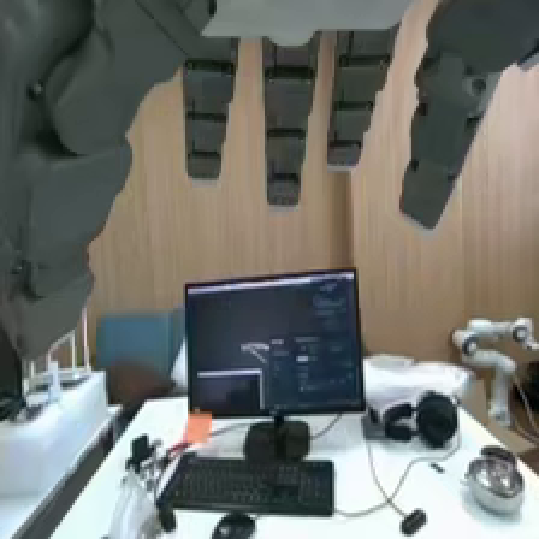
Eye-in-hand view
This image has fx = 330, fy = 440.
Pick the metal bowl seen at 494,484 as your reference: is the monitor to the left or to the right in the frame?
left

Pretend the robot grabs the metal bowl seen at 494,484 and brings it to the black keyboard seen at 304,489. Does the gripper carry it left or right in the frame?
left

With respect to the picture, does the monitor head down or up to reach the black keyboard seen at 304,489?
down

